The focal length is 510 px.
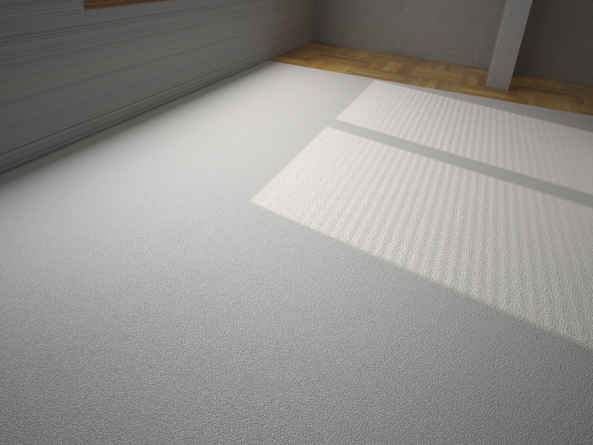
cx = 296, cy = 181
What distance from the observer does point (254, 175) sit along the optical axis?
2561 mm

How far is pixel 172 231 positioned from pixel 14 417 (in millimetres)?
904

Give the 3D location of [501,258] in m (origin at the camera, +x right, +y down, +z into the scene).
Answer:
(0.83, 0.31, 2.06)

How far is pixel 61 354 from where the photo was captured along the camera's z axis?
4.59 feet

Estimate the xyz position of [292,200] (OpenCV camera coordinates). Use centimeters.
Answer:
(-2, 9, 236)

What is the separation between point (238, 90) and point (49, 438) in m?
3.06

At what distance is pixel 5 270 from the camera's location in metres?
1.71

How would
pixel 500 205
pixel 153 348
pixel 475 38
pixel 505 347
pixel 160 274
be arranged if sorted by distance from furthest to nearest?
pixel 475 38
pixel 500 205
pixel 160 274
pixel 505 347
pixel 153 348

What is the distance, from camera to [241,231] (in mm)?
2068

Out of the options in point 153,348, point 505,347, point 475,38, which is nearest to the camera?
point 153,348

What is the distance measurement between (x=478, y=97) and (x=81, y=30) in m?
3.26

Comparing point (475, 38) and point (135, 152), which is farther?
point (475, 38)

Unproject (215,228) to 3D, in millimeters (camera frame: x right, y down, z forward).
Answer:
(-327, 190, 2070)

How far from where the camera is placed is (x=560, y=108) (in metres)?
4.35

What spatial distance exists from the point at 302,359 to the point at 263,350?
0.12m

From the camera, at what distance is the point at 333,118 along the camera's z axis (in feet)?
11.6

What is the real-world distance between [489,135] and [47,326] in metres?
2.96

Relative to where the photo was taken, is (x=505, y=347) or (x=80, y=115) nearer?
(x=505, y=347)

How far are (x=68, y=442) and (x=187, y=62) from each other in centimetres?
285

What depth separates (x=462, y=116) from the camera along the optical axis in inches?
152

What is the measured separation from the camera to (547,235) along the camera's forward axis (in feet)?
7.46

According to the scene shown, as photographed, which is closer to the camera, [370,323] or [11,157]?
[370,323]

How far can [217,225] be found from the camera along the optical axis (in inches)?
82.4
